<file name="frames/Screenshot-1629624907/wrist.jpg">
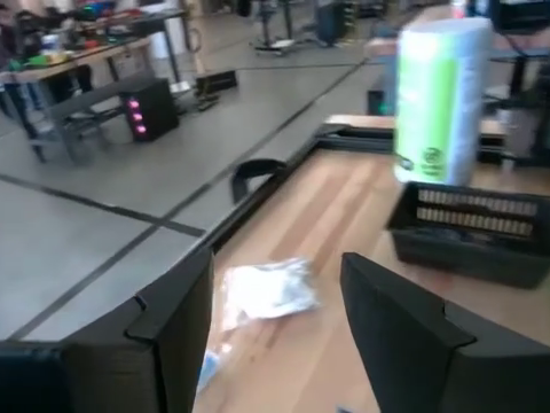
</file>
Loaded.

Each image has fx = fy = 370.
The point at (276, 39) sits 6.07 m from the camera.
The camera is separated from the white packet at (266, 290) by 0.41 m.
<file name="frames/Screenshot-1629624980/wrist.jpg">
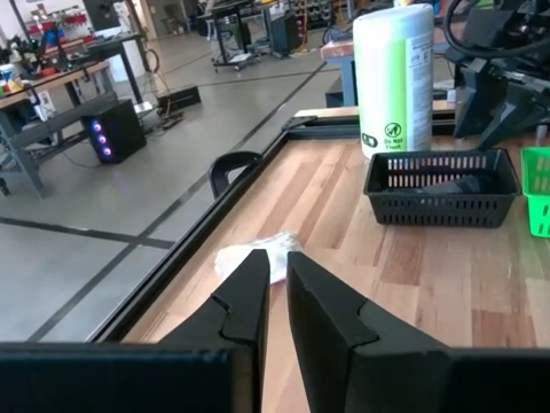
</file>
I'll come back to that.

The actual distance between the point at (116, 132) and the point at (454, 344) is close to 3.65 m.
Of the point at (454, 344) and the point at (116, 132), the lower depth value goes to the point at (454, 344).
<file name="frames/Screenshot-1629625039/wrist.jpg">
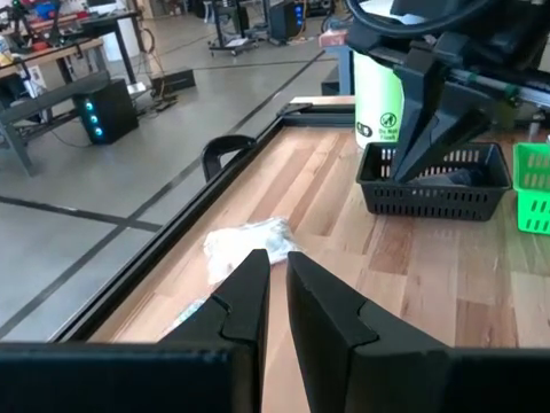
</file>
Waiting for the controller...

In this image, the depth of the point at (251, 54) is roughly 5.78 m.
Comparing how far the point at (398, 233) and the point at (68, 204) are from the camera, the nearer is the point at (398, 233).
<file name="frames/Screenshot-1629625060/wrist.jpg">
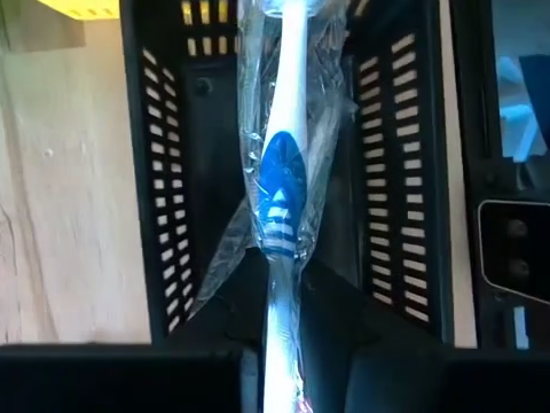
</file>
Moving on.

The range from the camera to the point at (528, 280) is 0.17 m.
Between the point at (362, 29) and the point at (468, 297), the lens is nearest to the point at (362, 29).
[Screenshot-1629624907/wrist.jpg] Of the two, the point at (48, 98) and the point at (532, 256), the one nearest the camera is the point at (532, 256).
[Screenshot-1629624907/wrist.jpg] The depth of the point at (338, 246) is 0.49 m.
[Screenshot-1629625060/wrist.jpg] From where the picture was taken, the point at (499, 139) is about 0.20 m away.
